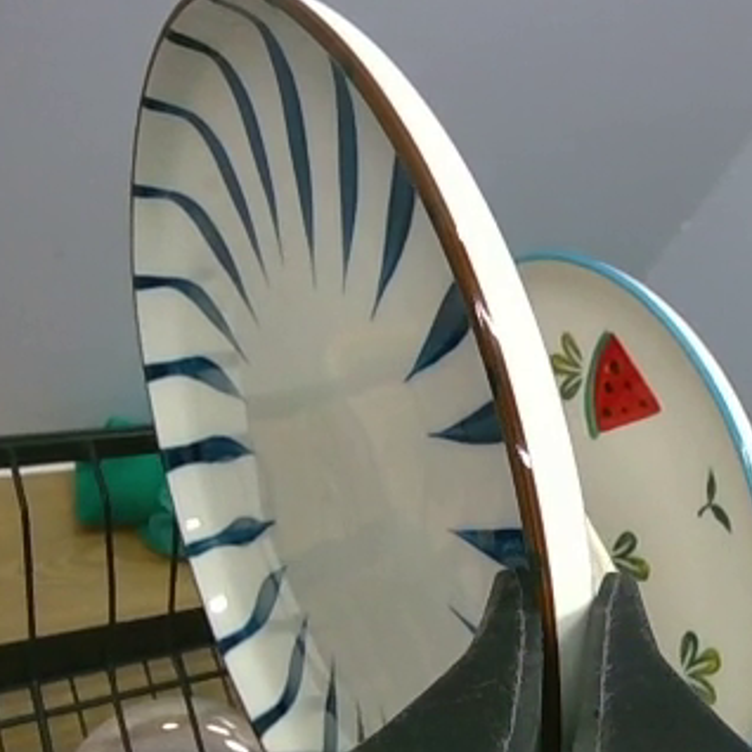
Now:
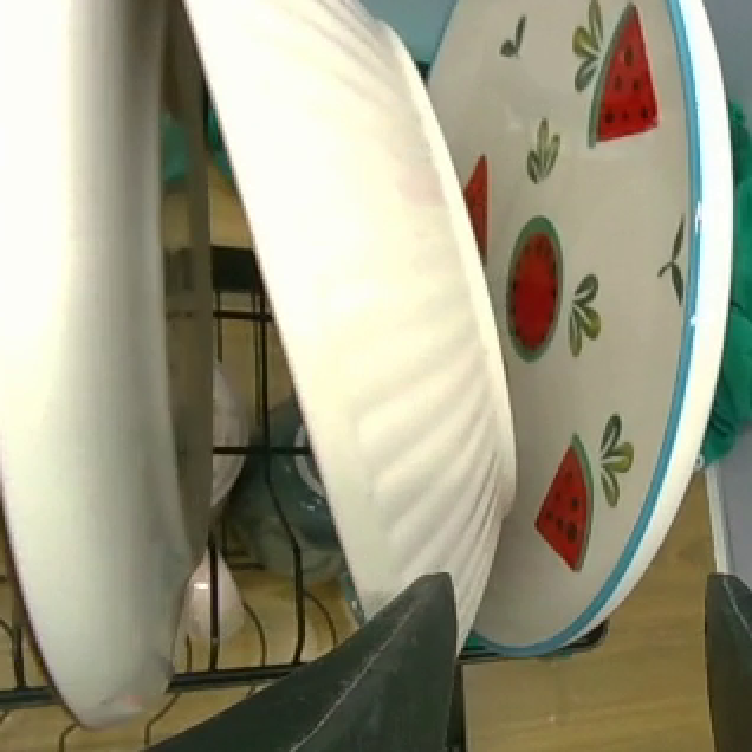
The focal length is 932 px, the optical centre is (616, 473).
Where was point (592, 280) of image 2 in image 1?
[628, 536]
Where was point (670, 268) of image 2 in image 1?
[709, 508]
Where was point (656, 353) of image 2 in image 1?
[716, 573]
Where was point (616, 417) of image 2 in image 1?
[689, 633]
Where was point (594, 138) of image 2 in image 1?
[596, 430]
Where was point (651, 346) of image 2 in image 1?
[709, 569]
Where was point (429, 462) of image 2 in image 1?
hidden
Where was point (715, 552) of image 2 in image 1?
out of view
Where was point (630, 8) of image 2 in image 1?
[605, 334]
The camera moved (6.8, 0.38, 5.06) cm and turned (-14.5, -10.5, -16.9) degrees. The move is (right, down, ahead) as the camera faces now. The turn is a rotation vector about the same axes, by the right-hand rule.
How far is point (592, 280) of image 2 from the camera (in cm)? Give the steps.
Same point in image 1: (628, 536)
Lens distortion: small
With the camera's turn undone = (628, 536) rotated by (14.5, 10.5, 16.9) degrees = (817, 327)
Parallax in x = 817 - 592 = 225 px
Pixels from centre = 817 - 616 = 201 px
Depth = (focal length × move right - pixels from centre × move ahead) / parallax = (932 × 6.8 - 201 × 5.06) / 225 = (6337.6 - 1017.06) / 225 = 5320.54 / 225 = 23.6 cm
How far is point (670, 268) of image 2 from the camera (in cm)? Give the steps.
Same point in image 1: (709, 508)
Lens distortion: small
With the camera's turn undone = (709, 508) rotated by (14.5, 10.5, 16.9) degrees = (909, 322)
Parallax in x = 909 - 670 = 239 px
Pixels from centre = 909 - 616 = 293 px
Depth = (focal length × move right - pixels from centre × move ahead) / parallax = (932 × 6.8 - 293 × 5.06) / 239 = (6337.6 - 1482.58) / 239 = 4855.02 / 239 = 20.3 cm
